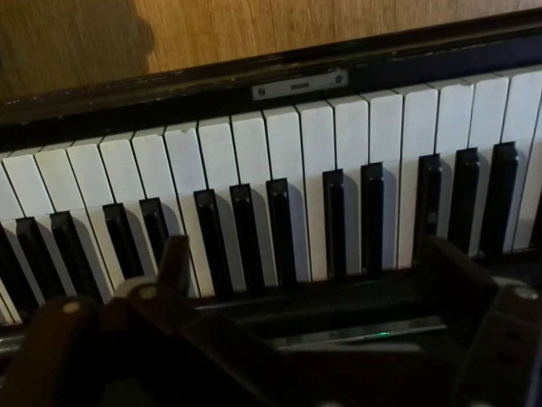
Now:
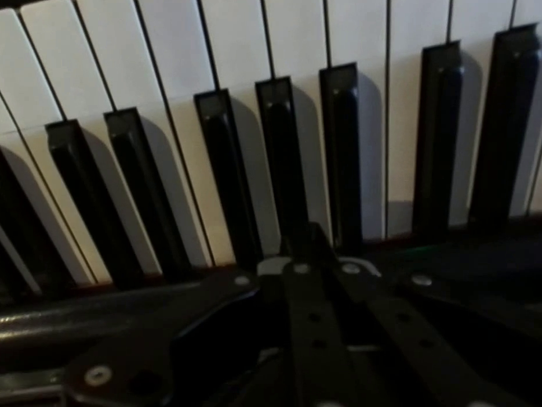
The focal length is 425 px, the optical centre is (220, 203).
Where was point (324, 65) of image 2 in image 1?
[268, 179]
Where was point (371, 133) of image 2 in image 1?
[298, 217]
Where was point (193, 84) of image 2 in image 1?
[194, 186]
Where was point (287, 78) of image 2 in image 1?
[247, 184]
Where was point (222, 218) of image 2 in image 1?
[207, 266]
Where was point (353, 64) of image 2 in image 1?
[285, 179]
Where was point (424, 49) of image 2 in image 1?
[323, 173]
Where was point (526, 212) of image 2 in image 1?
[395, 265]
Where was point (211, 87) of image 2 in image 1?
[204, 188]
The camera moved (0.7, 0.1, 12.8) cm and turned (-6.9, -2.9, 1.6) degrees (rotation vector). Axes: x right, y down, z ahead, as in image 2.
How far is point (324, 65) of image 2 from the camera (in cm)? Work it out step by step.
Match in image 1: (268, 179)
Lens distortion: small
With the camera's turn undone = (268, 179) rotated by (6.9, 2.9, -1.6) degrees = (289, 125)
Shift in y = 125 - 65 = 60 px
Pixels from centre = 125 - 203 = -78 px
Depth = (focal length * move down - pixels from centre * move ahead) / shift = (425 * 0.1 - (-78) * 12.8) / 60 = (42.5 - (-998.4)) / 60 = 1040.9 / 60 = 17.3 cm
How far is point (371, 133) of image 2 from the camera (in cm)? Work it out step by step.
Match in image 1: (298, 217)
Lens distortion: small
With the camera's turn undone = (298, 217) rotated by (6.9, 2.9, -1.6) degrees = (320, 163)
Shift in x = 320 - 371 = -51 px
Pixels from centre = 320 - 220 = 100 px
Depth = (focal length * move right - pixels from centre * move ahead) / shift = (425 * 0.7 - 100 * 12.8) / (-51) = (297.5 - 1280) / (-51) = -982.5 / (-51) = 19.3 cm
